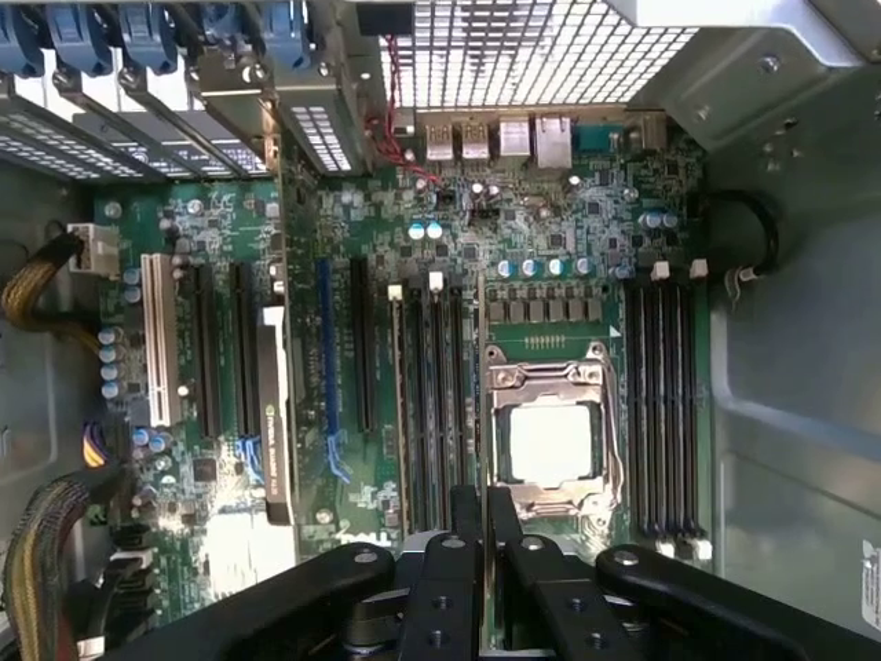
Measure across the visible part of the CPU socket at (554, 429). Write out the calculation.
Physical size ~ 8.2 cm
Edges: (551, 363), (560, 516)
Size in the image = sqrt((560 - 551)**2 + (516 - 363)**2) = 153 px
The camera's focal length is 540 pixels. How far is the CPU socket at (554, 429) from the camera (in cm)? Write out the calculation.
Depth = focal length * physical size / size in the image = 540 * 8.2 / 153 = 28.9 cm
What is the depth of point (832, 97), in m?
0.17
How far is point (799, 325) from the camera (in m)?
0.23
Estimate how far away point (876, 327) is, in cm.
18.4
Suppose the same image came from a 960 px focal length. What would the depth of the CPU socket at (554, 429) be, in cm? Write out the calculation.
Depth = focal length * physical size / size in the image = 960 * 8.2 / 153 = 51.5 cm
